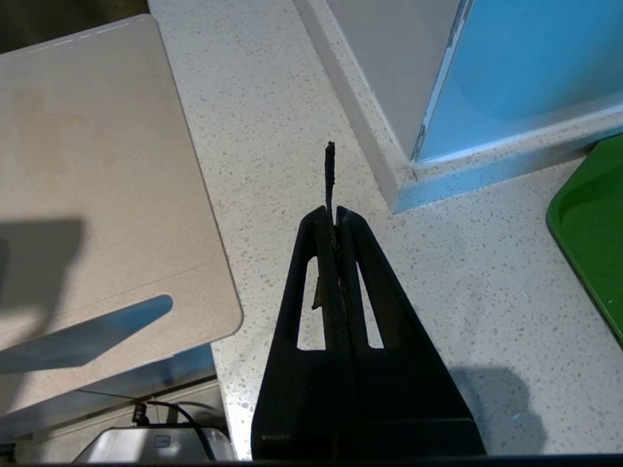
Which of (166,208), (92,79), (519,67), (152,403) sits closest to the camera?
(519,67)

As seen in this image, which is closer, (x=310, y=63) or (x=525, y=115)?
(x=525, y=115)

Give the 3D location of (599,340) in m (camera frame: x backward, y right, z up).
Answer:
(-0.322, 0.218, -0.082)

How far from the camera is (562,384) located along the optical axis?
309 millimetres

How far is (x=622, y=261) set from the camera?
0.345 metres

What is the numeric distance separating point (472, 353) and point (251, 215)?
0.697 feet

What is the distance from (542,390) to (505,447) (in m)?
0.051

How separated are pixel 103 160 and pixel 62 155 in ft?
0.142

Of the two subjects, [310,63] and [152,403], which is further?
[152,403]

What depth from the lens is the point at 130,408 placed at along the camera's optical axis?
1.077 m

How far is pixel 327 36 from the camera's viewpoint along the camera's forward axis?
0.406m

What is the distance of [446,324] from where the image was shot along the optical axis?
0.329 meters

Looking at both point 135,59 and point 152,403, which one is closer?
point 135,59

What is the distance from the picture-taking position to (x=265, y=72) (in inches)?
17.34

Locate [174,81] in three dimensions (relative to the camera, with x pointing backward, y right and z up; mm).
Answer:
(-437, -147, 162)

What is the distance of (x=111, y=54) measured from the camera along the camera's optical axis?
0.451m

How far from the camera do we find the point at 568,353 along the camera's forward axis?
0.319 metres

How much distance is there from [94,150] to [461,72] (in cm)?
33.8

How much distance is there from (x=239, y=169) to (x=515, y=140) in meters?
0.239

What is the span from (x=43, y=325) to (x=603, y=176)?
0.483m

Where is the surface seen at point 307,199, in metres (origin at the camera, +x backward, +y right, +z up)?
(-0.376, -0.005, 0.031)

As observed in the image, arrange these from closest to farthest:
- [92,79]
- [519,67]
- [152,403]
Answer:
[519,67]
[92,79]
[152,403]

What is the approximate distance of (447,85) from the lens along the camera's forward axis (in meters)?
0.262
